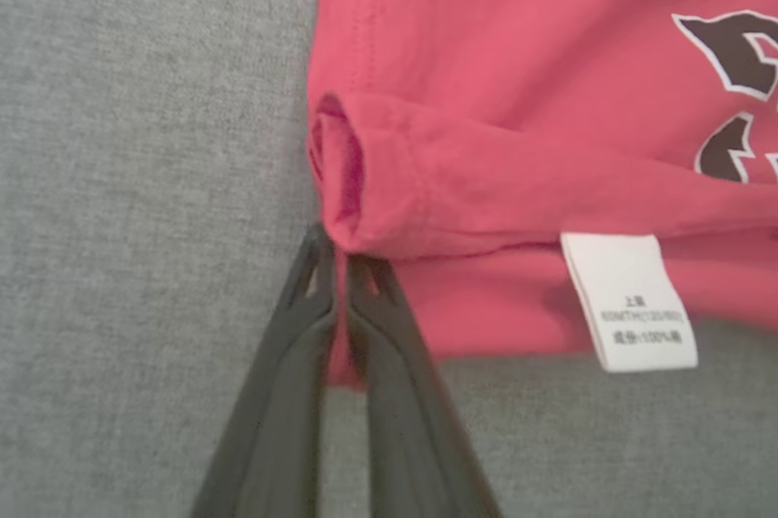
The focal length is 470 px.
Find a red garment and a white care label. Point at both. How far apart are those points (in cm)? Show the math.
Red garment: at (633, 41), depth ≈ 15.1 cm
White care label: at (629, 297), depth ≈ 10.9 cm
Gap across the image ≈ 7.9 cm
Depth gap = 15.1 - 10.9 = 4.2 cm
Distance = sqrt(gap across the image^2 + depth gap^2) = sqrt(7.9^2 + 4.2^2) = 8.9 cm
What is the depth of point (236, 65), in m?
0.124
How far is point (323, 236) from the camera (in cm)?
9.6
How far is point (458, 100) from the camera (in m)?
0.127
